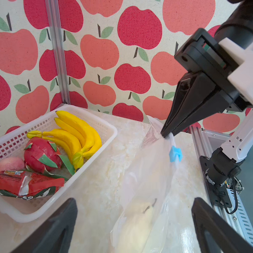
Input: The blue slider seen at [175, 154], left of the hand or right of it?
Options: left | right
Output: right
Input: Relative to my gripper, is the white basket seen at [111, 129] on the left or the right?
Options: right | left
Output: left
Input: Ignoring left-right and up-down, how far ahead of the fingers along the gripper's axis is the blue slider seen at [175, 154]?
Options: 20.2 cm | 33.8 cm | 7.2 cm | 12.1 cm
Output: 7.2 cm
